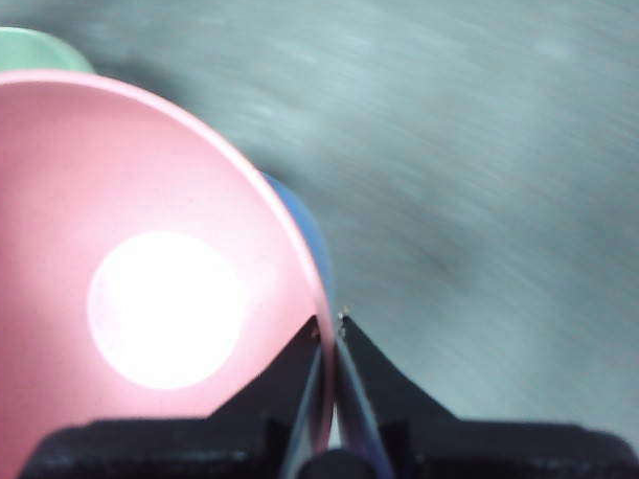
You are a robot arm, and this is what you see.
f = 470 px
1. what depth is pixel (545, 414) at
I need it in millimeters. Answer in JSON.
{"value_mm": 299}
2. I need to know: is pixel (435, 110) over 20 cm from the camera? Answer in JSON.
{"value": true}
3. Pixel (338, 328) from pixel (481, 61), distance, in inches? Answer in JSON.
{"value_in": 11.5}
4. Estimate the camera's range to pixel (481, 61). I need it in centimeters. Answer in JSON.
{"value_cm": 34.5}
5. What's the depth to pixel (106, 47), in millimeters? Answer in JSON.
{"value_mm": 363}
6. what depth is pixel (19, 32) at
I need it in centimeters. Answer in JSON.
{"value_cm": 30.2}
